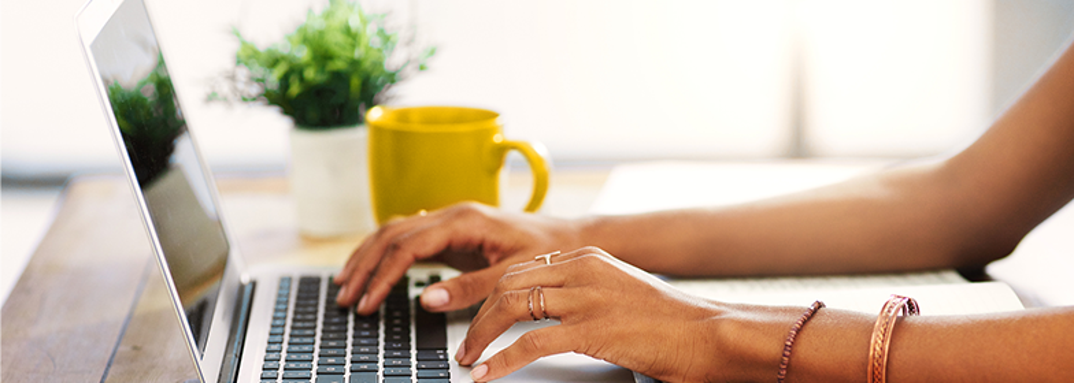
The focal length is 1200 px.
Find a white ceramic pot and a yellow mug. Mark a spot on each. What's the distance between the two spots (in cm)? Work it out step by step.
White ceramic pot: at (330, 181), depth: about 84.3 cm
Yellow mug: at (441, 159), depth: about 80.1 cm
Offset in the image plane: about 8.3 cm
Depth offset = 84.3 - 80.1 = 4.2 cm
Distance = sqrt(offset in the image plane^2 + depth offset^2) = sqrt(8.3^2 + 4.2^2) = 9.3 cm
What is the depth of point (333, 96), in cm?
82.5
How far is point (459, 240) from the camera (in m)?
0.736
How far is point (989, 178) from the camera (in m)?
0.747
